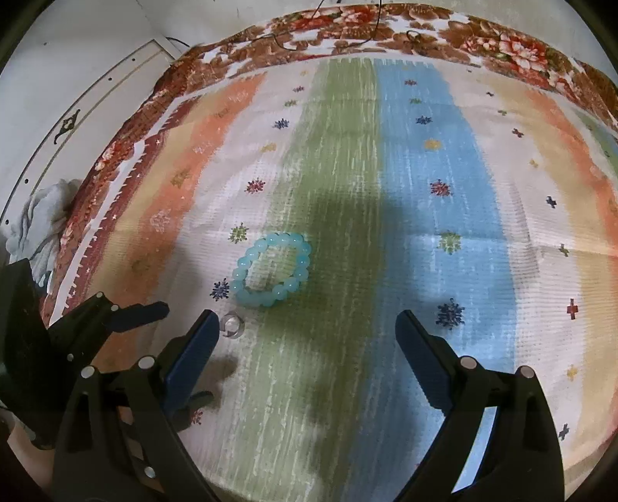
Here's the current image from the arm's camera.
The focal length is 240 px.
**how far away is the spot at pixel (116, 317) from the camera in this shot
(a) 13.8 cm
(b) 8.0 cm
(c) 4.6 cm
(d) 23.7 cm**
a

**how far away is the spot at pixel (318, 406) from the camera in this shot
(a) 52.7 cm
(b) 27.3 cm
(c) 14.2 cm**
c

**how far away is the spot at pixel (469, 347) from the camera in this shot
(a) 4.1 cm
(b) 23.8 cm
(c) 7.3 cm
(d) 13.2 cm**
d

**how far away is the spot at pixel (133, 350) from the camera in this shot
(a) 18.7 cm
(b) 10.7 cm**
a

